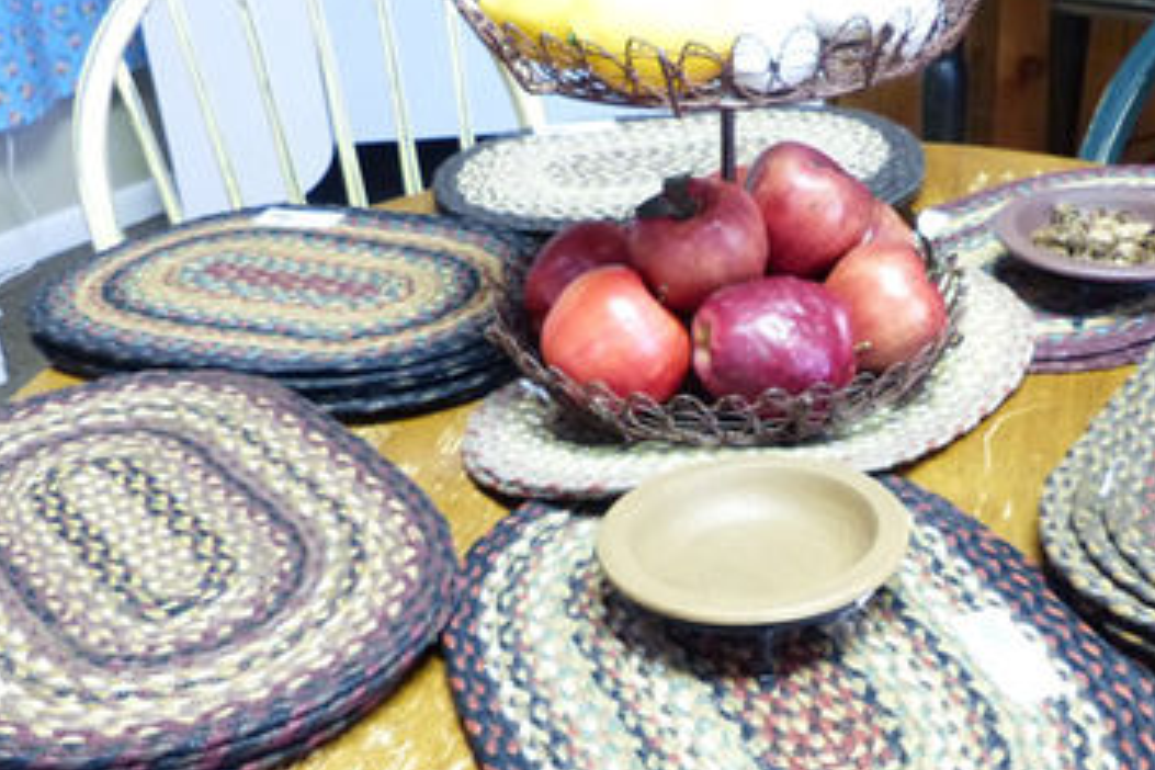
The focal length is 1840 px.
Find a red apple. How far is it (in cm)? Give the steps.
Position in the image: (771, 337)
Edges: (695, 340), (850, 333)
Apparent size = √((850 - 695)² + (340 - 333)²) = 155 px
Actual size ≈ 9.2 cm
Depth = focal length · actual size / apparent size = 1840 · 9.2 / 155 = 109.2 cm
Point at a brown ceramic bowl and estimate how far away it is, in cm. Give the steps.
Position in the image: (751, 541)
Edges: (597, 551), (906, 531)
Apparent size = √((906 - 597)² + (551 - 531)²) = 310 px
Actual size ≈ 16.5 cm
Depth = focal length · actual size / apparent size = 1840 · 16.5 / 310 = 97.9 cm
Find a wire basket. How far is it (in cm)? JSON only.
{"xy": [768, 77], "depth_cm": 102.4}
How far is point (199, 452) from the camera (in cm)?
111.1
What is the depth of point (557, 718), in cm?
92.7
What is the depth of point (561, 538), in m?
1.052
